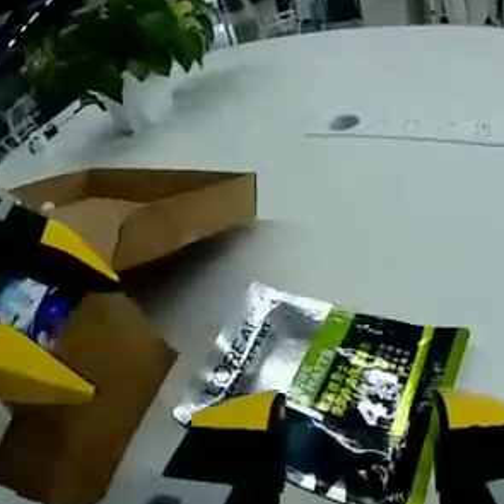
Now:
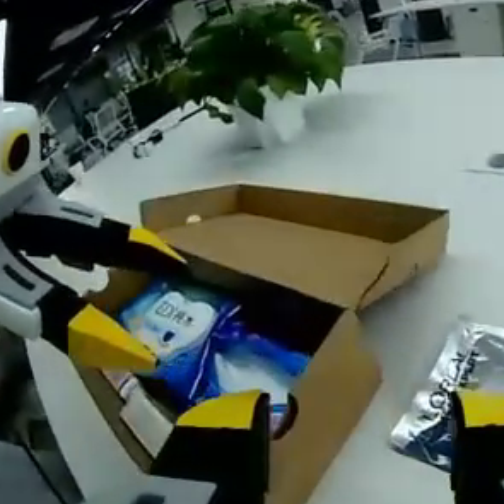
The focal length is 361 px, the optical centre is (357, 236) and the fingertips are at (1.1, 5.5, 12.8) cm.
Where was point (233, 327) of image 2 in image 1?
[51, 304]
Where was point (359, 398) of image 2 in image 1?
[151, 374]
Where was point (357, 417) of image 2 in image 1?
[152, 393]
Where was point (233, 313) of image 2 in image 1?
[54, 291]
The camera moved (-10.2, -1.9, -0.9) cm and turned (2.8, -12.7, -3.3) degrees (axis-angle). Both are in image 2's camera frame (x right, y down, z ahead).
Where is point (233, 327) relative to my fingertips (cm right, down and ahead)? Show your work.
Same point in image 1: (51, 304)
Lens distortion: too large to triangulate
Depth by eye: about 27.0 cm
Right of the camera: about -9.9 cm
Down from the camera: about 7.3 cm
Offset = (right, down, depth) - fingertips = (-9.9, 7.3, 27.0) - (1.1, 5.5, 12.8) = (-11.0, 1.8, 14.2) cm
Between the fingers? no
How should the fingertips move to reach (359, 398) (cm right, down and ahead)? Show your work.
Same point in image 1: (151, 374)
Lens distortion: too large to triangulate
Depth by eye: about 22.9 cm
Right of the camera: about 0.2 cm
Down from the camera: about 11.2 cm
Offset = (right, down, depth) - fingertips = (0.2, 11.2, 22.9) - (1.1, 5.5, 12.8) = (-0.9, 5.7, 10.1) cm
Between the fingers? no
